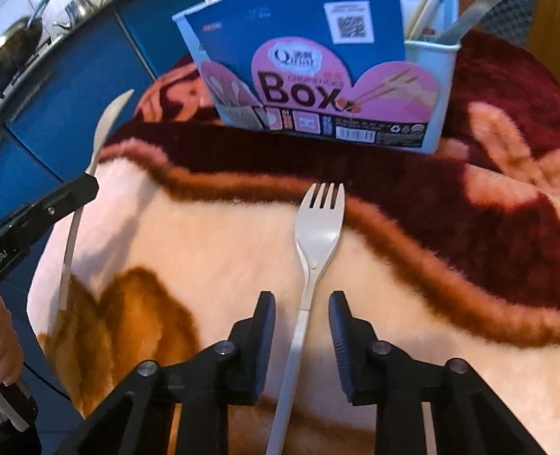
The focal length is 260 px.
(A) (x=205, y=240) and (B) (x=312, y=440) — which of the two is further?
(A) (x=205, y=240)

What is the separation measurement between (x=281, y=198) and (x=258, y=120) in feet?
0.232

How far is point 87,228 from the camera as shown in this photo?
0.214m

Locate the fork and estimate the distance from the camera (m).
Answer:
(317, 231), 0.137 m

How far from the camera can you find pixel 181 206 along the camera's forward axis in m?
0.181

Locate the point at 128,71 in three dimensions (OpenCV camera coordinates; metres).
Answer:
(-0.408, -0.408, 0.510)

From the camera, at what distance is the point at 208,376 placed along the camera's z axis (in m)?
0.066

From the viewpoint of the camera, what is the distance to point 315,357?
116mm

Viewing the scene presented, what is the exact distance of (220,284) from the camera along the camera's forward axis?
146 millimetres

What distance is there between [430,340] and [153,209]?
8.11 inches

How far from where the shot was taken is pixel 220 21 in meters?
0.110

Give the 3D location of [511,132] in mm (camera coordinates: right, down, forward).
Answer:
(193, -84, 144)

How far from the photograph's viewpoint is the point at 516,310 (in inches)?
3.60

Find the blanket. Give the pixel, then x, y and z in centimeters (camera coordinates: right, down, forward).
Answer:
(447, 341), at (8.1, 5.6, 9.9)

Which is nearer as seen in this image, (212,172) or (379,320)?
(379,320)

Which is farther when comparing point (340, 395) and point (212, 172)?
point (212, 172)

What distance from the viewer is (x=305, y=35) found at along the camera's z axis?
104mm

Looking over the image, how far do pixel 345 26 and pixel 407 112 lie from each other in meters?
0.065

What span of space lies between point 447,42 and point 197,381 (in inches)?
8.00
